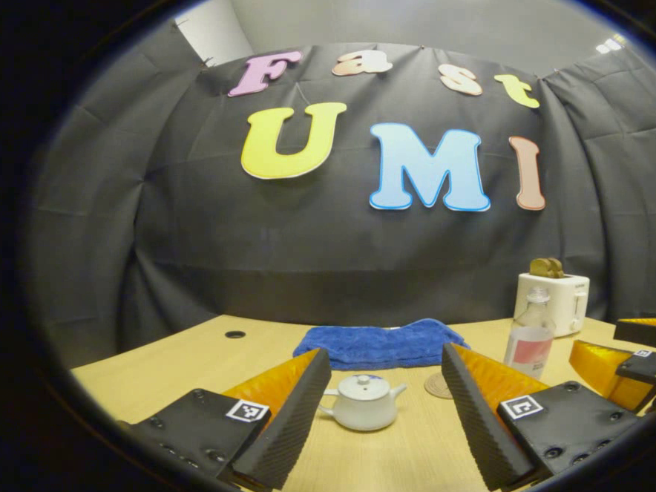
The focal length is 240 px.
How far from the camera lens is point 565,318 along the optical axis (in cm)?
32.5

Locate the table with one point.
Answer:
(389, 463)

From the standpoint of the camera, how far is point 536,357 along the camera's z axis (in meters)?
0.172

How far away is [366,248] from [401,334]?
0.286 m

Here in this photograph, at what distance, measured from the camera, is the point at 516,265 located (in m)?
0.556

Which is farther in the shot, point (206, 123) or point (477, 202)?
point (206, 123)

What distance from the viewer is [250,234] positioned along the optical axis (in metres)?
0.736

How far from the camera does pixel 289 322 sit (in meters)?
0.722

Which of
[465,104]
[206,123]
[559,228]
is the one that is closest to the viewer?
[559,228]

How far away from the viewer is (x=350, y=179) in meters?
0.681

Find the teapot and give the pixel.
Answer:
[363, 402]

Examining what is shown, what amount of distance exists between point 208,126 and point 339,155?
0.632m

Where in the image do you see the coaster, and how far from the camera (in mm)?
[438,385], 295 mm

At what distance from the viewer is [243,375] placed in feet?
1.229

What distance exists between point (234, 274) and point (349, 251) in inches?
15.62

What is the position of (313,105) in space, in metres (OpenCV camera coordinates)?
(-0.084, -0.562, 0.715)

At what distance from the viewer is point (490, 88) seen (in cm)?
57.0

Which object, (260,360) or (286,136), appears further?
(286,136)

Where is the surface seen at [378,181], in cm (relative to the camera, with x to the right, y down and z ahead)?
(14.3, -21.6, 66.2)

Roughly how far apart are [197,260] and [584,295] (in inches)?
46.20
